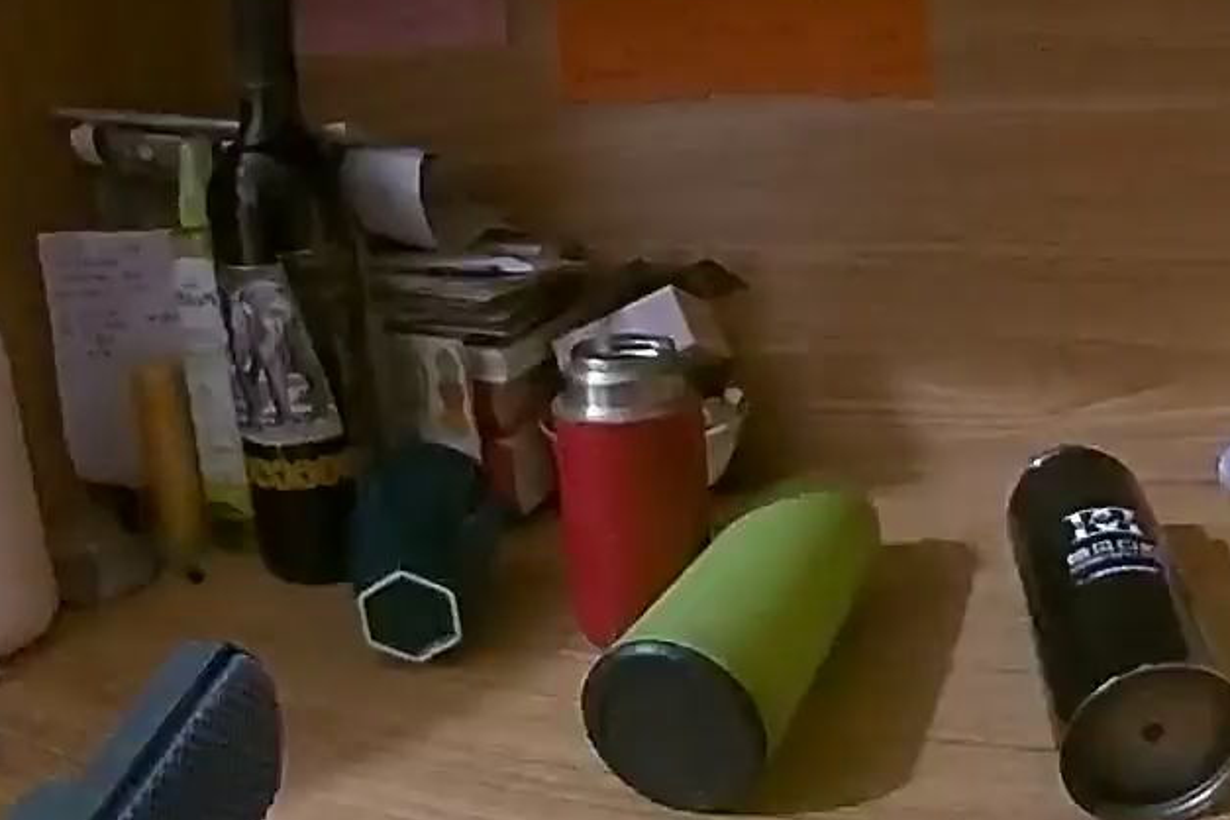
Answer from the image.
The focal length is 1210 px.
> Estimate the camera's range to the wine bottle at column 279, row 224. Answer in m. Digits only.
0.529
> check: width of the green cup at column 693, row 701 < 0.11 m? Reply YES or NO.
YES
